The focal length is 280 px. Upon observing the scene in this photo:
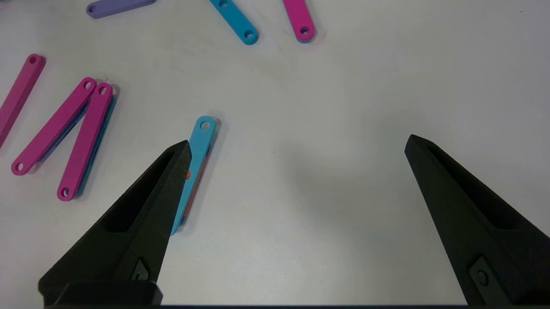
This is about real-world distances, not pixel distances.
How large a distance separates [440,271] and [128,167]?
0.30 m

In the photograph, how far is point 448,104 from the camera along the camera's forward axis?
0.827ft

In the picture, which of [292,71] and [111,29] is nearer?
[292,71]

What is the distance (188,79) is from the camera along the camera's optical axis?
29.8 centimetres

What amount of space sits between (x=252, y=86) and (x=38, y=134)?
238 millimetres

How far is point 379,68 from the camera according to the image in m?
0.27

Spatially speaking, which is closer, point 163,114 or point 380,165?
point 380,165

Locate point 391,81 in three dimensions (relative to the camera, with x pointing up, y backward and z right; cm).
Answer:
(7.3, -26.4, 10.8)

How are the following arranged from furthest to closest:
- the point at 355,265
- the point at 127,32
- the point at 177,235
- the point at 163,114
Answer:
the point at 127,32, the point at 163,114, the point at 177,235, the point at 355,265

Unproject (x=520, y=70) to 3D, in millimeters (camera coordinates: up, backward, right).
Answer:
(79, -249, 218)

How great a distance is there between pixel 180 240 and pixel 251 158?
0.336 ft

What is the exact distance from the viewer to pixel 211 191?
26.9 centimetres

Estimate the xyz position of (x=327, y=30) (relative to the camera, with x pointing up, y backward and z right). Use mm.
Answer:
(130, -284, 51)

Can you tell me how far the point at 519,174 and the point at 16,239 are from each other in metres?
0.48

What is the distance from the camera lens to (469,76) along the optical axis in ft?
0.83

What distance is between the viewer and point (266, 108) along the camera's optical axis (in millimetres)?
278

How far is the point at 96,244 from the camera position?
0.238 feet

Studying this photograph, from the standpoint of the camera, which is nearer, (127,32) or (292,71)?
(292,71)

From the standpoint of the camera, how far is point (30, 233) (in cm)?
29.0

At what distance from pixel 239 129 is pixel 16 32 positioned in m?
0.32

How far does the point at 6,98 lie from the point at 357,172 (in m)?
0.40

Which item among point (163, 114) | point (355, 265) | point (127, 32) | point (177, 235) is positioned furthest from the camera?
point (127, 32)

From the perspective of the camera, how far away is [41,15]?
348 millimetres
